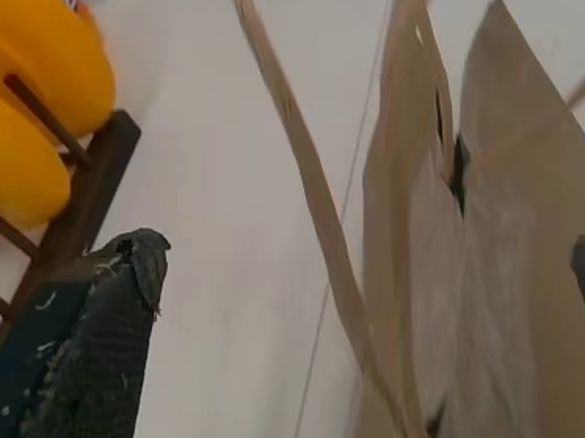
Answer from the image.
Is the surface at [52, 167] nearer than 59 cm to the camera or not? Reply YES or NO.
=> YES.
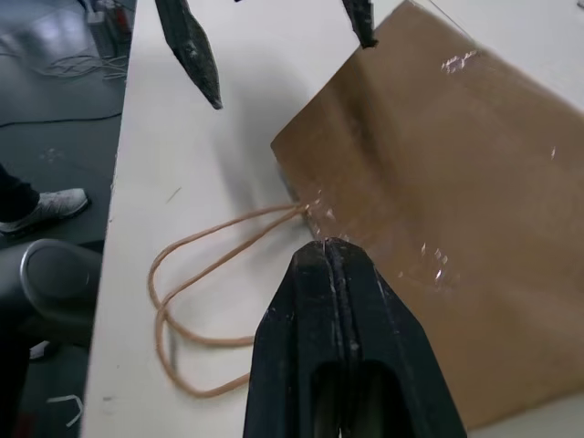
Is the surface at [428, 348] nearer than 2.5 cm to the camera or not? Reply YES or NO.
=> NO.
